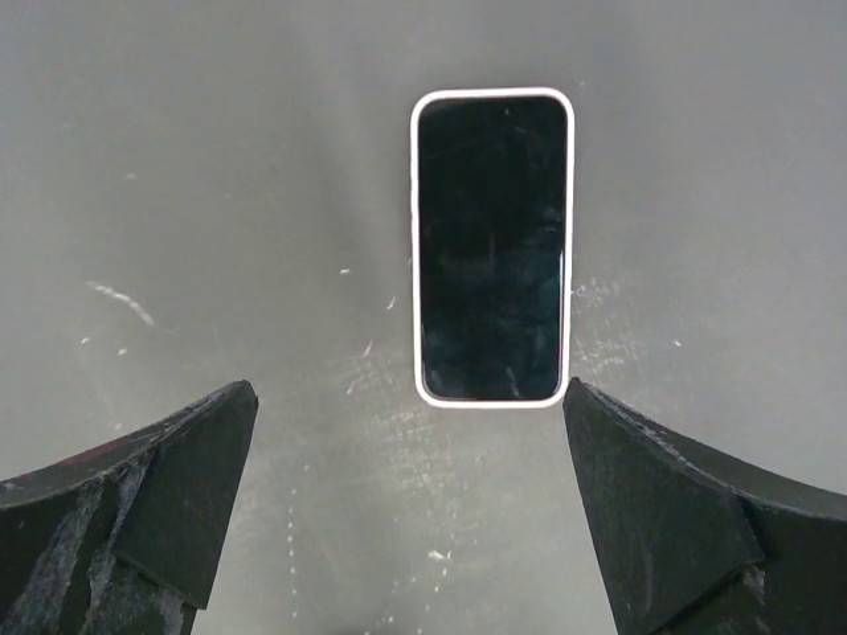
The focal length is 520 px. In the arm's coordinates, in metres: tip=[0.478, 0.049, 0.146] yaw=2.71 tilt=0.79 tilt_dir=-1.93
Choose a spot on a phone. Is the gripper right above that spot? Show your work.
Phone: at (492, 148)
Where the gripper would land: (430, 343)
Offset right in the image ≈ 0.029 m
Offset up in the image ≈ 0.094 m
Image right, in the arm's axes = (cos(yaw), sin(yaw)) = (cos(2.71), sin(2.71)) = (-0.908, 0.418)
Image up, in the arm's axes = (-sin(yaw), cos(yaw)) = (-0.418, -0.908)
Move = offset right × image right + offset up × image up = 0.029 × (-0.908, 0.418) + 0.094 × (-0.418, -0.908) = (-0.066, -0.073) m
Goal = tip + move = (0.478, 0.049) + (-0.066, -0.073) = (0.412, -0.024) m
Length of the move = √((-0.066)² + (-0.073)²) = 0.098 m
Lined up (within 0.02 m)? 0.098 ≥ 0.02, so no
